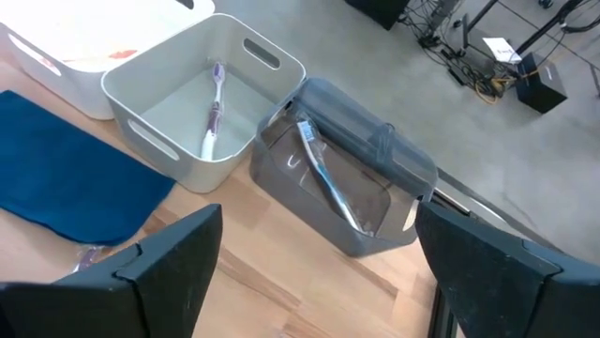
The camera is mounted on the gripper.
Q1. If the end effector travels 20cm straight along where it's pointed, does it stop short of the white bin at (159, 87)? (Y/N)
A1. Y.

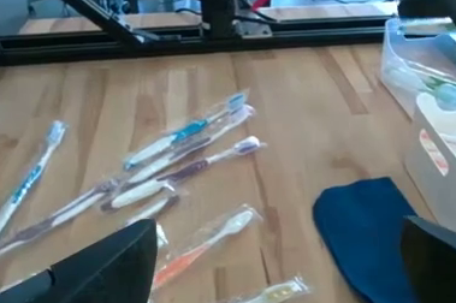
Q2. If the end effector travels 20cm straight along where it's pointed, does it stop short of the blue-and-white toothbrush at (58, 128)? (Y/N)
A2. Y.

